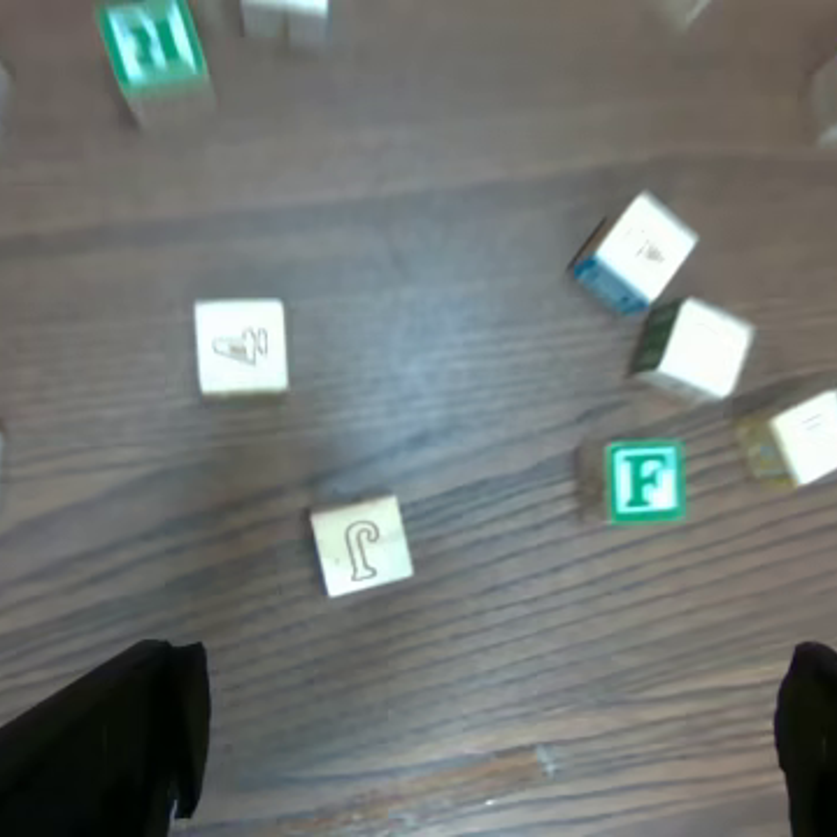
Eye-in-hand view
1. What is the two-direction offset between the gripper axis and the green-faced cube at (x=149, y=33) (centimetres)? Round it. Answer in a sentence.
The sideways and vertical offset from the gripper's axis to the green-faced cube at (x=149, y=33) is 11 centimetres left and 8 centimetres up.
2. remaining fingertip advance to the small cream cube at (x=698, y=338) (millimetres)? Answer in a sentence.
The forward distance from the fingertips along the tool axis to the small cream cube at (x=698, y=338) is 200 millimetres.
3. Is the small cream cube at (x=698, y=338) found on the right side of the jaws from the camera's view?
yes
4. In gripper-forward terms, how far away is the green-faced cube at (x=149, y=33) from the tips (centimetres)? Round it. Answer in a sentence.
Depth-wise, along the approach, the green-faced cube at (x=149, y=33) lies in front of the fingers by 21 centimetres.
